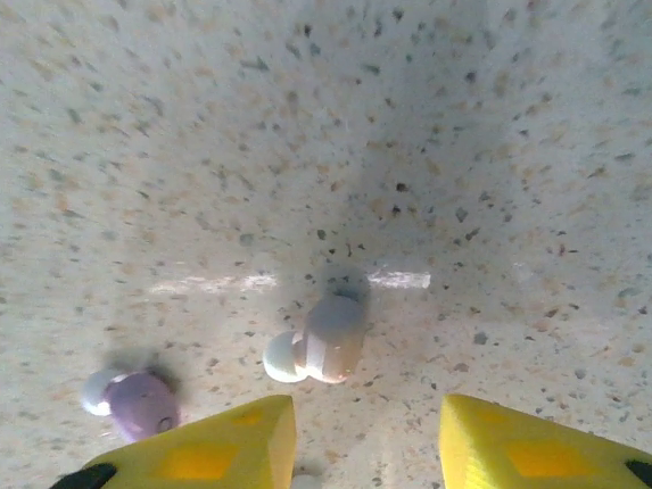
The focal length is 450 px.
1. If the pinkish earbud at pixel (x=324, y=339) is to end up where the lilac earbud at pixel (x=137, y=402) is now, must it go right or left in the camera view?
Left
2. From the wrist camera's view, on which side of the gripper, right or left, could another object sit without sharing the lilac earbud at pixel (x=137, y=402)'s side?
Right
